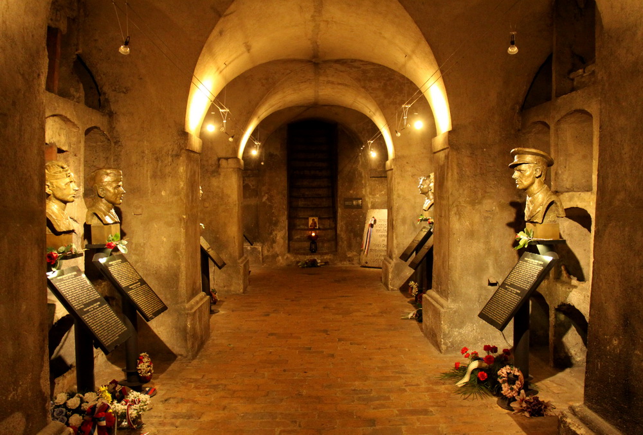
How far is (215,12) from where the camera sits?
4844 mm

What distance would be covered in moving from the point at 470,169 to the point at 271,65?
14.9 feet

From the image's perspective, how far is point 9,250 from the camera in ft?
7.02

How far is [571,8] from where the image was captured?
16.0 feet

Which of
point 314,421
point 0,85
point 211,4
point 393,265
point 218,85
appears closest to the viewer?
point 0,85

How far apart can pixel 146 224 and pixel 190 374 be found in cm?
201

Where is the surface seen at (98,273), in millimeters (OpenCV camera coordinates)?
(-2906, 730, 5168)

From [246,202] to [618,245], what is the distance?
39.8 ft

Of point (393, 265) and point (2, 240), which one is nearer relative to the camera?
point (2, 240)

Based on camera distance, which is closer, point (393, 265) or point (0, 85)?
point (0, 85)

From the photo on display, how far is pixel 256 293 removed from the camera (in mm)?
9430

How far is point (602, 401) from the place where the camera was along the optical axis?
248 cm

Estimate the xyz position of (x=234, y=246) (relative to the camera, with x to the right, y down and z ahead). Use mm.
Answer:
(-2014, 669, 9156)

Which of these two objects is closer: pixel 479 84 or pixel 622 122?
pixel 622 122

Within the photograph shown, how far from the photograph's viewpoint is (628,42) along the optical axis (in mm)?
2297

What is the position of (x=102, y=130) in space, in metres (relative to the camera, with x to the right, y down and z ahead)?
(-2.82, -1.12, 5.09)

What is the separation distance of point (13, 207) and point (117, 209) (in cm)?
323

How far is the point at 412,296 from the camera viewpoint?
8.83 meters

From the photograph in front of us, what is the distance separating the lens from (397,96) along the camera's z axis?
877 cm

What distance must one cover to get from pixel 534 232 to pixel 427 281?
3.79 meters

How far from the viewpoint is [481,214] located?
546cm

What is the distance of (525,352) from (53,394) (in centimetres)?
484

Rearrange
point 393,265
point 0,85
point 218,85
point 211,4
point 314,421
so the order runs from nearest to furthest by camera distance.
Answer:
point 0,85 < point 314,421 < point 211,4 < point 218,85 < point 393,265
